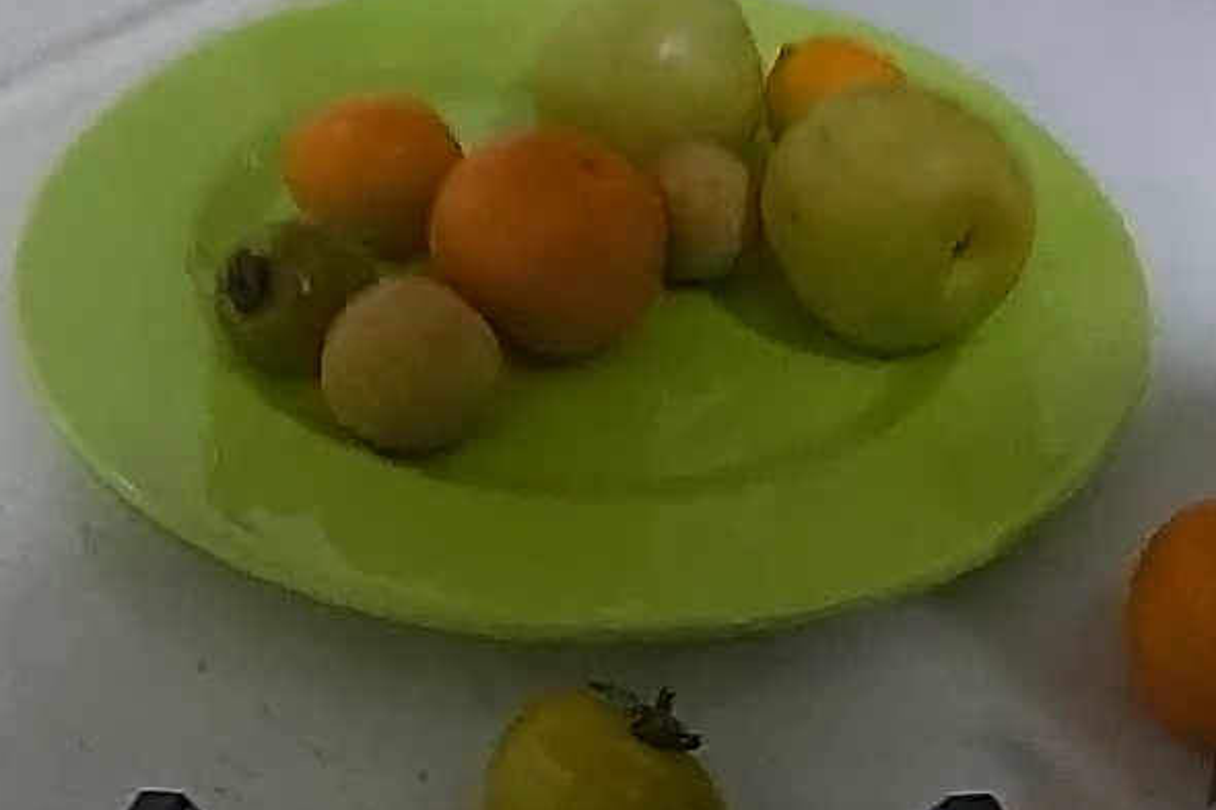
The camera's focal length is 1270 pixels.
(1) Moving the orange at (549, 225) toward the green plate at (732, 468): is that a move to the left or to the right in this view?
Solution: Right
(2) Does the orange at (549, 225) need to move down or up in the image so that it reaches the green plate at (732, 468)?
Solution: Down
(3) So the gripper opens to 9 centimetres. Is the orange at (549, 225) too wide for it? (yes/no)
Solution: No
